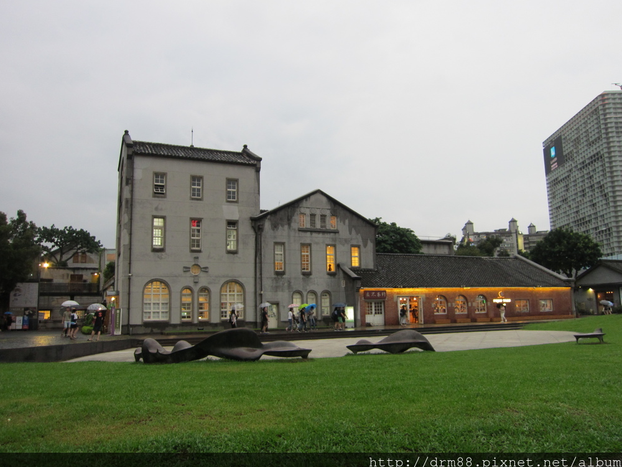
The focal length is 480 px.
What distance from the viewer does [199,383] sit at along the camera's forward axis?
9489 millimetres

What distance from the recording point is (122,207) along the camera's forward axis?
33076 millimetres

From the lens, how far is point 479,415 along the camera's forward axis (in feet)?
21.2

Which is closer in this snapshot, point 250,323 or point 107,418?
point 107,418

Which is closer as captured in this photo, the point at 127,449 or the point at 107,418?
the point at 127,449

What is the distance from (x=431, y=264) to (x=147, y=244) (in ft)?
79.7

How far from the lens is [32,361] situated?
1744 cm

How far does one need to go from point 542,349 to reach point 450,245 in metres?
41.3

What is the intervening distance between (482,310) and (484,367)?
32.6 metres

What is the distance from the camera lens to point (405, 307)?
38416 mm

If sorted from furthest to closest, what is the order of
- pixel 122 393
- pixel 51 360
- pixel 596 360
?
pixel 51 360
pixel 596 360
pixel 122 393

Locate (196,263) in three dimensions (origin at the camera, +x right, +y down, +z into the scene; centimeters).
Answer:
(-789, 203, 3327)

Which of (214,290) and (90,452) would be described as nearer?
(90,452)

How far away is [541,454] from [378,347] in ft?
36.9

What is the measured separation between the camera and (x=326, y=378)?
10.1 metres

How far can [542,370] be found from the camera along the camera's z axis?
411 inches

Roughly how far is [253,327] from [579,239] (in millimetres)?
42503

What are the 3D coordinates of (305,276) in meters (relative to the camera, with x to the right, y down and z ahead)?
(-0.45, 3.27, 36.59)

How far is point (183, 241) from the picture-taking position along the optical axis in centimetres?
3321

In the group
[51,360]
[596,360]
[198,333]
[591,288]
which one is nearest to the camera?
[596,360]

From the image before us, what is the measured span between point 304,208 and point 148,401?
30454 millimetres

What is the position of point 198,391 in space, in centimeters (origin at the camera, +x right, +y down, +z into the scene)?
(-193, 272, 833)

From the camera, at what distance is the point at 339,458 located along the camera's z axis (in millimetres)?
5110
